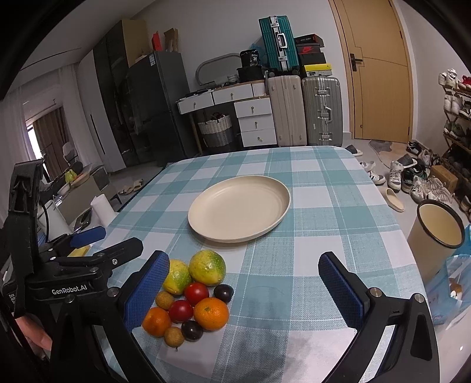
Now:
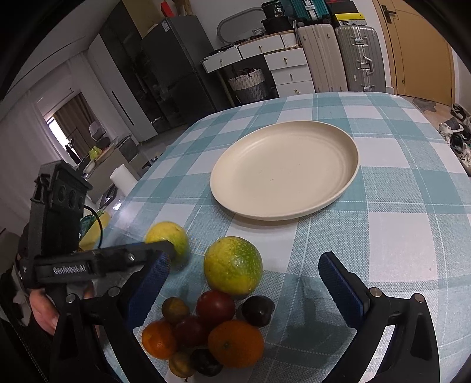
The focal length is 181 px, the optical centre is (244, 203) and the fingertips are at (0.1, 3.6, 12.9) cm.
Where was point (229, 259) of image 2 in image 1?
[208, 261]
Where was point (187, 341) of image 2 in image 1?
[178, 317]
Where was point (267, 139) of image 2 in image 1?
[230, 188]
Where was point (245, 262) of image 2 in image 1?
[217, 263]
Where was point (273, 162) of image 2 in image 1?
[232, 205]
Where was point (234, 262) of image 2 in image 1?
[210, 263]
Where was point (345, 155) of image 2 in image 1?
[282, 200]
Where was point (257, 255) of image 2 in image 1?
[223, 260]
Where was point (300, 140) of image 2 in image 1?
[253, 190]
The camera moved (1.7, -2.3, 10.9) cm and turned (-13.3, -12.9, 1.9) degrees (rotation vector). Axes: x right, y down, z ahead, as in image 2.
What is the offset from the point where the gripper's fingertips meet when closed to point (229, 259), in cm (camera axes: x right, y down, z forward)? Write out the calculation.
Same point in image 1: (208, 261)
Lens distortion: small
With the camera's turn undone = (208, 261) rotated by (13.3, 12.9, -1.9) degrees = (251, 217)
Shift in y = 217 − 259 = -42 px
Pixels from centre = 217 − 203 = 14 px
Depth = (focal length × move down − pixels from centre × move ahead) / shift = (181 × (-2.3) − 14 × 10.9) / (-42) = (-416.3 − 152.6) / (-42) = -568.9 / (-42) = 13.5 cm
Right of the camera = (x − centre x) × depth / focal length = (229 − 244) × 13.5 / 181 = -1.1 cm
Down from the camera = (y − centre y) × depth / focal length = (259 − 203) × 13.5 / 181 = 4.2 cm
From the fingertips = (right, down, depth) − fingertips = (-1.1, 4.2, 13.5) − (0.1, 3.6, 12.9) = (-1.2, 0.6, 0.6) cm
Between the fingers? yes
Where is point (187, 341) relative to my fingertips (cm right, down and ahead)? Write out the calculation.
Same point in image 1: (178, 317)
Lens distortion: too large to triangulate
Depth by eye ≈ 11.6 cm
Right of the camera ≈ -4.8 cm
Down from the camera ≈ 11.7 cm
From the fingertips = (right, down, depth) − fingertips = (-4.8, 11.7, 11.6) − (0.1, 3.6, 12.9) = (-4.9, 8.1, -1.3) cm
Between the fingers? no
